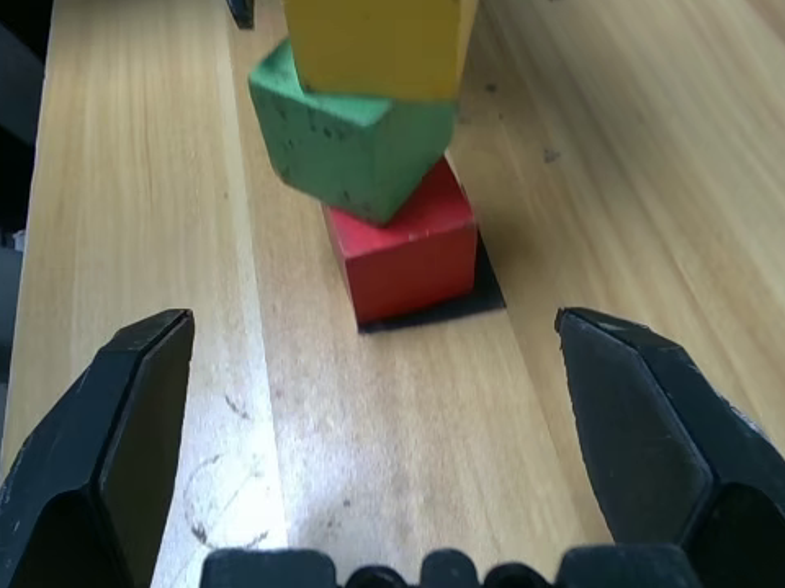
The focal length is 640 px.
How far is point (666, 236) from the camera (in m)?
0.201
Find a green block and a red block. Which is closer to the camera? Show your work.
Green block: at (350, 136), depth ~ 14.7 cm
Red block: at (404, 244), depth ~ 17.3 cm
Depths: 14.7 < 17.3
Closer: green block
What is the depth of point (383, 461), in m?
0.180
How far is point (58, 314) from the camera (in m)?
0.229
